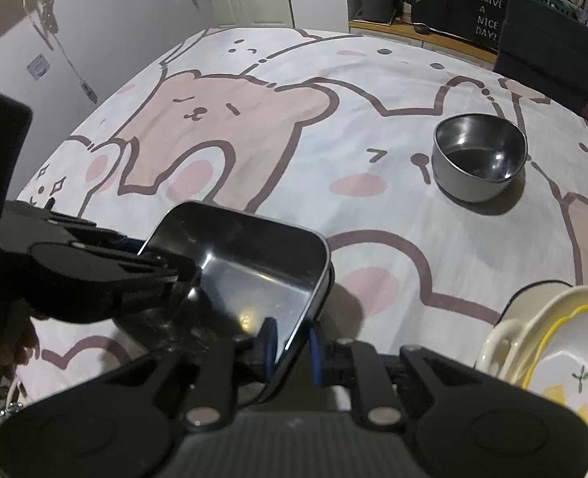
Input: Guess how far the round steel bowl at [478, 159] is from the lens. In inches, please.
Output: 10.8 inches
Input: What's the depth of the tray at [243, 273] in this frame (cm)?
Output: 20.6 centimeters
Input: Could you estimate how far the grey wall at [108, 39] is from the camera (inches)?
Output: 25.1 inches
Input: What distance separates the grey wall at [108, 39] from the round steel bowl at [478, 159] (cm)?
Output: 97.1 centimeters
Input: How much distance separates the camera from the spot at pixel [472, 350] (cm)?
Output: 18.9 centimeters
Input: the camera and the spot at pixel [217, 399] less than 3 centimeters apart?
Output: no
